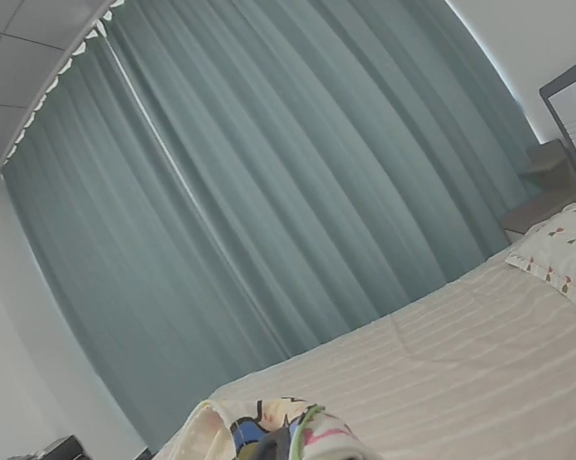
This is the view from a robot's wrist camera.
lens-to-spot at column 539, row 62 distance (feet):
3.1
sensor-to-spot at column 551, row 161 distance (feet):
3.7
the spot at column 421, row 208 to the spot at column 468, row 42 straight line (feet):
2.7
camera distance difference the spot at column 394, row 111 vs the spot at column 552, row 112 (feet):
1.6
camera range to the spot at column 468, row 42 (feet):
4.3
